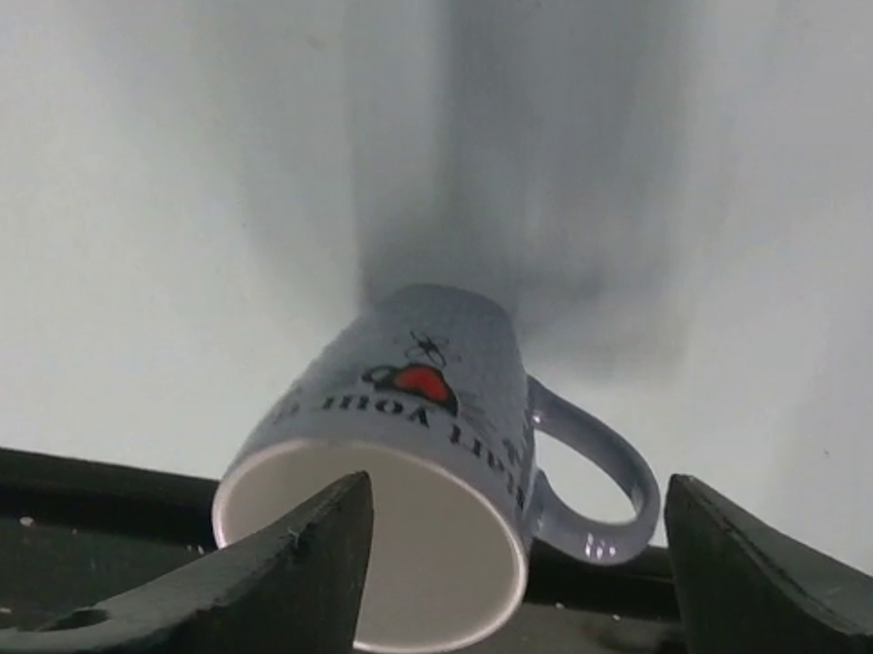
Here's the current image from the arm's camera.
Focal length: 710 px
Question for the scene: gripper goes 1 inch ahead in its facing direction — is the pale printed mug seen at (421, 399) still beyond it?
No.
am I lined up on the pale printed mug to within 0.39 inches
No.
